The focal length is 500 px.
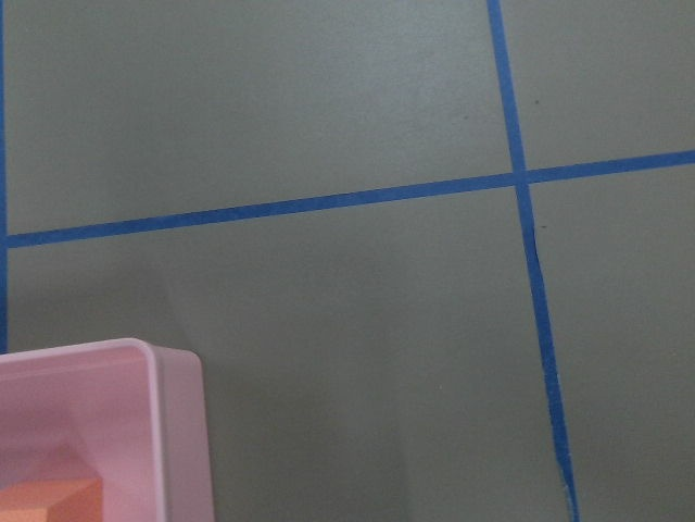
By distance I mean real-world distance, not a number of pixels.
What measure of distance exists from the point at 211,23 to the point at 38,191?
18.9 cm

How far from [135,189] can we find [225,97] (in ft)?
0.327

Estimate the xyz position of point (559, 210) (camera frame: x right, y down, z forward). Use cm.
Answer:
(15.8, -3.6, 37.2)

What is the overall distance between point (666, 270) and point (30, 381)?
1.536 feet

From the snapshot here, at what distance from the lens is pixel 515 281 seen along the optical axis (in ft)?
1.200

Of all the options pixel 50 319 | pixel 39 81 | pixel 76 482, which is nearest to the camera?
pixel 76 482

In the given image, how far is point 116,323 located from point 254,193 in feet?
0.459

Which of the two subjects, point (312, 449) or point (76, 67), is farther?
point (76, 67)

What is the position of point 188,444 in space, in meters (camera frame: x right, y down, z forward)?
(-0.098, 0.114, 0.308)

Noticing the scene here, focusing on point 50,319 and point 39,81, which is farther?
point 39,81

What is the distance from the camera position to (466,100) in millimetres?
386

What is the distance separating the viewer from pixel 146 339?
1.204ft

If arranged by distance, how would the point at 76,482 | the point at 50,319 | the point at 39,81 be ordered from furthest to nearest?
the point at 39,81, the point at 50,319, the point at 76,482

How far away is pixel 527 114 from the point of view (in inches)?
15.07

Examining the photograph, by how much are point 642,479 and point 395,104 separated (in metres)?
0.321

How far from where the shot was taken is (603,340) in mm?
359

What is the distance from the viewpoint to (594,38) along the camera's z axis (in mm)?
390

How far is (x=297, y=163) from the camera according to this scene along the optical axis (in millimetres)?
382

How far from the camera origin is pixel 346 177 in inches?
14.95

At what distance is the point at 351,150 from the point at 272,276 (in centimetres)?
11.3

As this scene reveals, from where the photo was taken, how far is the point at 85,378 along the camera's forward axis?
360 mm

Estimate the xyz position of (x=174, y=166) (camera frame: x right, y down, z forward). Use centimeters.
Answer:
(-13.3, -7.1, 38.5)
